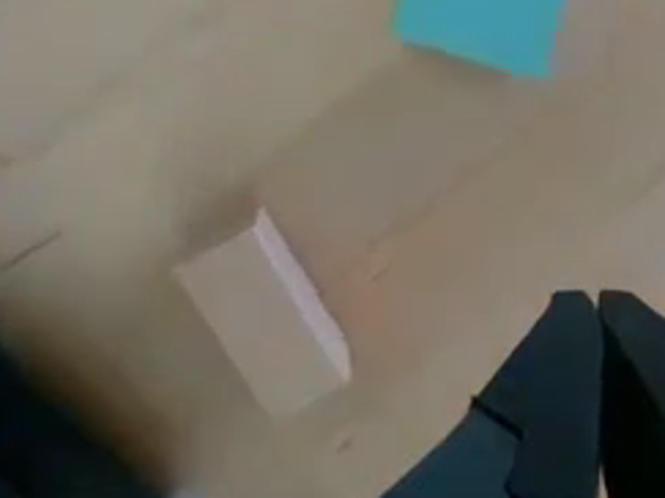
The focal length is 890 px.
The surface at (83, 146) is at a depth of 30.3 cm.
In the real scene, the tan block @ (266, 316) and the surface at (466, 132) are separated by 9.1 cm, point to point.
The depth of the surface at (261, 272) is 29.3 cm.
The range from the camera to the tan block @ (266, 316) is 29.6 cm.
The distance between the lens and the surface at (1, 223) is 31.0 cm.
Between the surface at (411, 138) and the surface at (450, 450), the one closer to the camera is the surface at (450, 450).
Measured from the camera, the surface at (444, 4) is 28.7 cm away.
